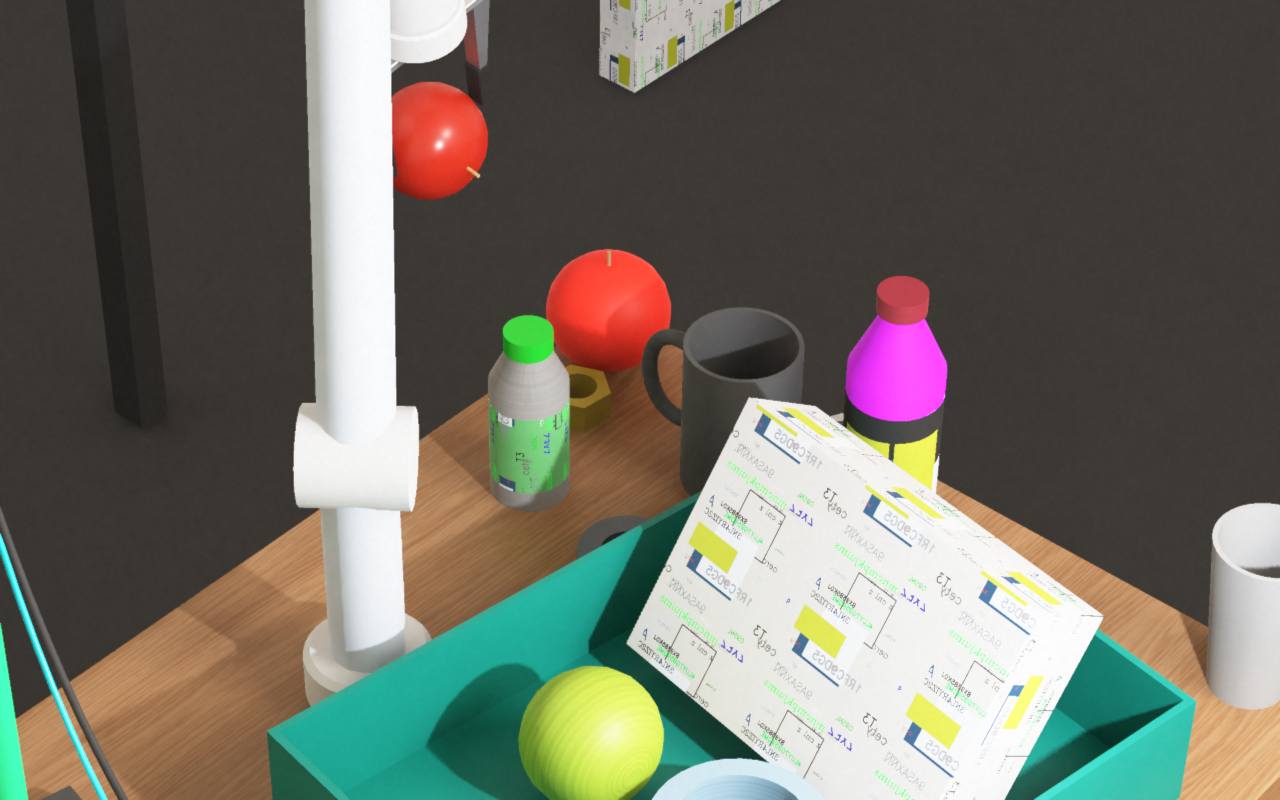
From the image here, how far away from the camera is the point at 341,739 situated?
173.8 centimetres

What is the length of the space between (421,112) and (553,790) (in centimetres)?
55.0

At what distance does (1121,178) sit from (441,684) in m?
2.004

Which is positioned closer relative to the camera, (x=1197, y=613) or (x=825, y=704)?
(x=825, y=704)

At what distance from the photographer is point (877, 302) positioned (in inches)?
72.17

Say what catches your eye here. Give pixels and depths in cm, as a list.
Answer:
- bottle [529, 419]: 190.4 cm

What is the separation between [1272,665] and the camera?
70.91 inches

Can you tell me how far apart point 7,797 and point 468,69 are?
2.140 ft

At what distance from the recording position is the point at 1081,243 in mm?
3526

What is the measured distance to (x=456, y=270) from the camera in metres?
3.474

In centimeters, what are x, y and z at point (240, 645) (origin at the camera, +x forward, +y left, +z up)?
(185.8, 23.2, -14.3)

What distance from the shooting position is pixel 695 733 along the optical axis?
1.803m

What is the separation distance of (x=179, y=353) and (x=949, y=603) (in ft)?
5.936

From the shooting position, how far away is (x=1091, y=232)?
354.2 cm

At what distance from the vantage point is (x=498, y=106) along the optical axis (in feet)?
12.200

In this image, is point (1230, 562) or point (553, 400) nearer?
point (1230, 562)

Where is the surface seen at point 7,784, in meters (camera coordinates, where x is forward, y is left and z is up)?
(1.654, 0.327, -0.199)

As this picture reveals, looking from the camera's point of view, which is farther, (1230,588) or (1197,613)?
(1197,613)
